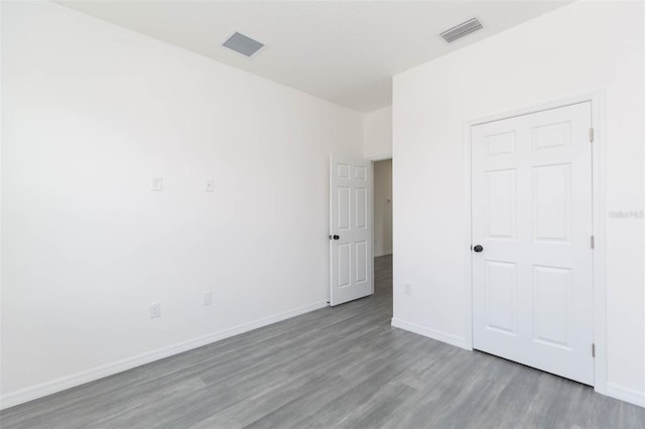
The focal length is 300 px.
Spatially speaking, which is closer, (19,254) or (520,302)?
(19,254)

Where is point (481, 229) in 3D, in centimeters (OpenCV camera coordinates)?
(148, 14, 276)

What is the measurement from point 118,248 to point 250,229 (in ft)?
4.13

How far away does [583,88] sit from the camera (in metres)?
2.21

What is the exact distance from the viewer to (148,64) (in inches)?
104

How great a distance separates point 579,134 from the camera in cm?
223

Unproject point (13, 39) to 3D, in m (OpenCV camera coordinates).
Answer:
(-2.15, -1.22, 2.07)

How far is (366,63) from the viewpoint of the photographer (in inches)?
123

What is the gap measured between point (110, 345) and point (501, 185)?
3.61m

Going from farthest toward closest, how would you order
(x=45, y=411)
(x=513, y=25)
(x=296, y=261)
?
(x=296, y=261) → (x=513, y=25) → (x=45, y=411)

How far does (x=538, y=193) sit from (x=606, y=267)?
677 millimetres

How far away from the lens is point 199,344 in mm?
2957

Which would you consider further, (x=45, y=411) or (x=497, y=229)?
(x=497, y=229)

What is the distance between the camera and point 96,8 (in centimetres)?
229

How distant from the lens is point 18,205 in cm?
209

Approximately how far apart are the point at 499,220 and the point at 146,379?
3259 millimetres

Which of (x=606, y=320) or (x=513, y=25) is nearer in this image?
(x=606, y=320)

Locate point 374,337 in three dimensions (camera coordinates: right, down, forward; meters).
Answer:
(0.54, 1.29, 3.10)

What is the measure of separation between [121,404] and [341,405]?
5.02 feet

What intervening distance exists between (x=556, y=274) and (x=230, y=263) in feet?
9.76

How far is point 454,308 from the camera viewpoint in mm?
2934

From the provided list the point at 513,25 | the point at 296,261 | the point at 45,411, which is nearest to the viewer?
the point at 45,411

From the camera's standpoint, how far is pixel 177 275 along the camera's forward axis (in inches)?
111
